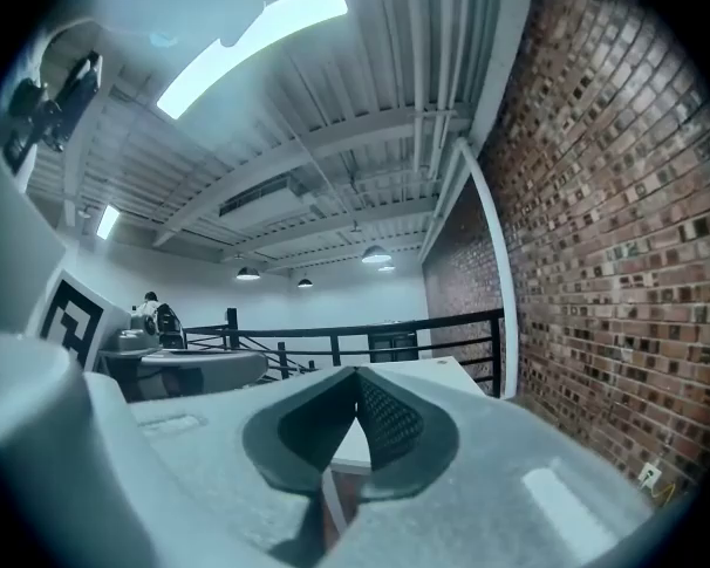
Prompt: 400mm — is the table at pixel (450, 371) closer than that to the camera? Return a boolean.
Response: false

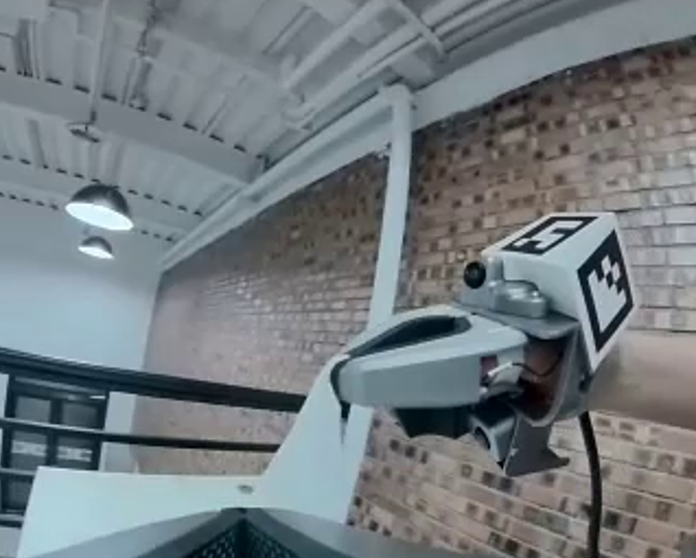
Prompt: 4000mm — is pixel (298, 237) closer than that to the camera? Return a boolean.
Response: true

